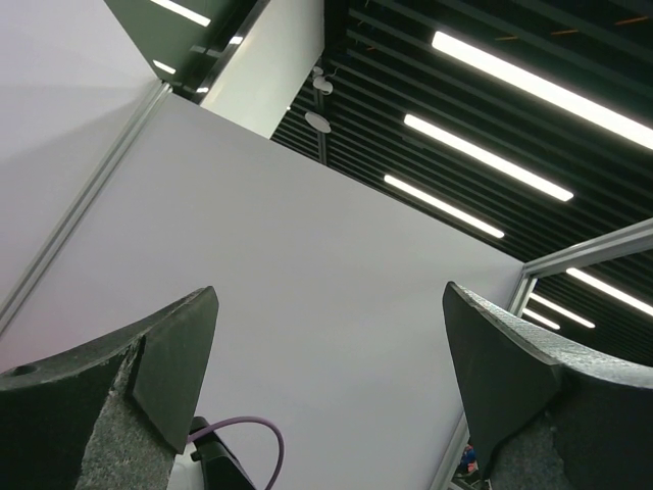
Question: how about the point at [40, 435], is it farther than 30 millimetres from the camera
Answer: yes

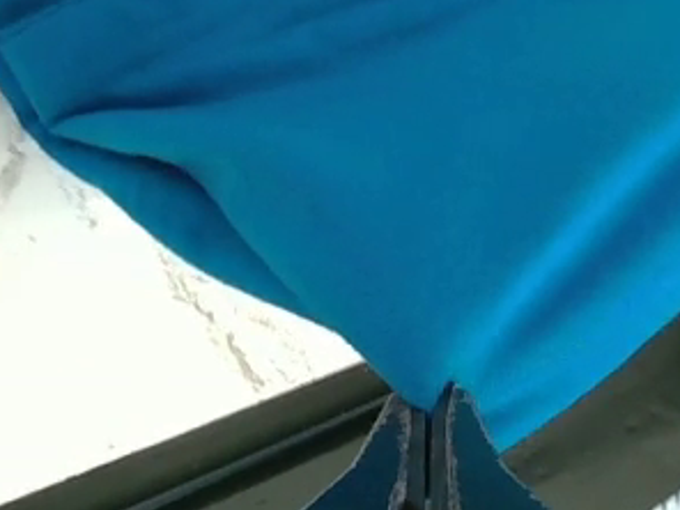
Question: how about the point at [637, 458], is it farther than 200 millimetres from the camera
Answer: yes

